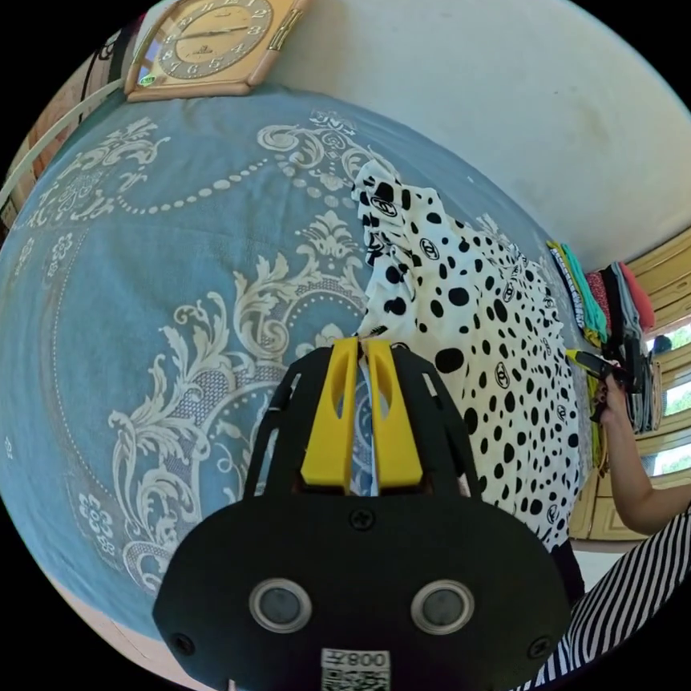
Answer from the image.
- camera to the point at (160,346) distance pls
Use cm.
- 17.1 cm
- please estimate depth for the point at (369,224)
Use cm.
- 29.5 cm
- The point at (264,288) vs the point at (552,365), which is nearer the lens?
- the point at (264,288)
